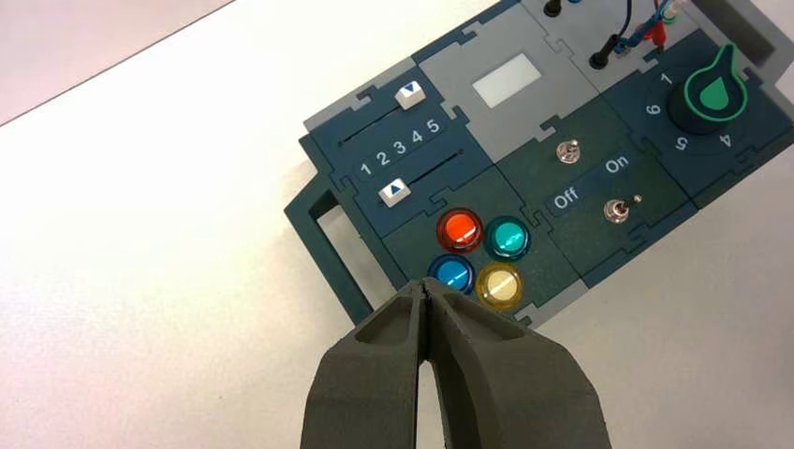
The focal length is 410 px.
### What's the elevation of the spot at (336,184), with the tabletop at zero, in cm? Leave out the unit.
7.5

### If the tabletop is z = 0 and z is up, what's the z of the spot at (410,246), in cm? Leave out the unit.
7.7

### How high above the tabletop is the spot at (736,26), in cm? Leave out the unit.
7.2

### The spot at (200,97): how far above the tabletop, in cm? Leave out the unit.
0.0

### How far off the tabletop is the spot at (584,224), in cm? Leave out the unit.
7.7

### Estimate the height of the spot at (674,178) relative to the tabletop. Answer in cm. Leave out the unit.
7.8

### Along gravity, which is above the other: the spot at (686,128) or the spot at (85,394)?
spot at (686,128)

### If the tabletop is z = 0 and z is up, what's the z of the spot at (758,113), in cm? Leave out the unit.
7.8

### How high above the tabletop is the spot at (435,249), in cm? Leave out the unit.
7.7

